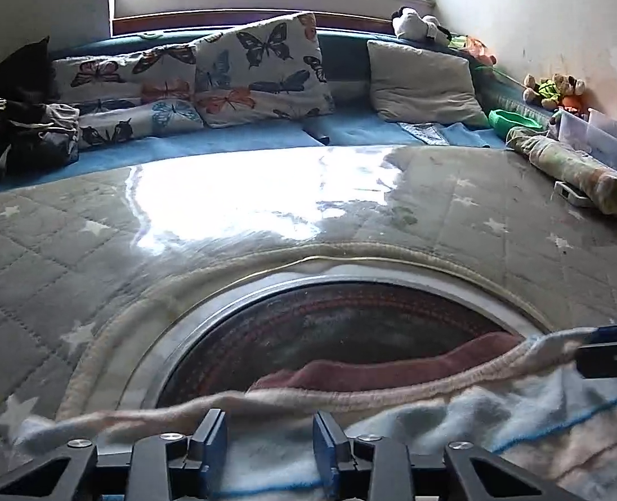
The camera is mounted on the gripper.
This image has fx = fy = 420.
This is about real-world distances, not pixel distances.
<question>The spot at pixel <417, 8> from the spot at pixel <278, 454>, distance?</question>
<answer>About 3.17 meters.</answer>
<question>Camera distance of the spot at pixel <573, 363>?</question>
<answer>About 0.21 meters.</answer>
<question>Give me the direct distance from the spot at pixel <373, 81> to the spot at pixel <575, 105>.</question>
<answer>About 1.02 meters.</answer>
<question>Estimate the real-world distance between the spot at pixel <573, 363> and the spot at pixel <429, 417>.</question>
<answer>About 0.11 meters.</answer>
